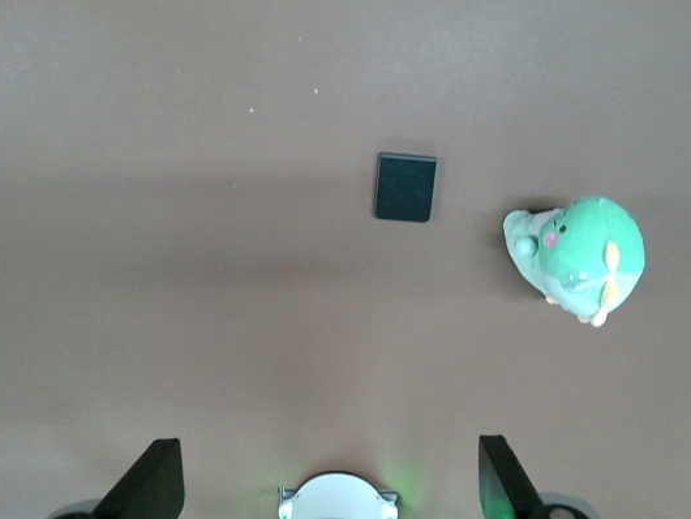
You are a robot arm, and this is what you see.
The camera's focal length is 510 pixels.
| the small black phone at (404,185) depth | 0.635 metres. |
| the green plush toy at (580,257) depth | 0.488 metres. |
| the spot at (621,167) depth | 0.626 metres. |
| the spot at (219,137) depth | 0.644 metres. |
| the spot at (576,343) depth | 0.701 metres. |
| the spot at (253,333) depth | 0.722 metres. |
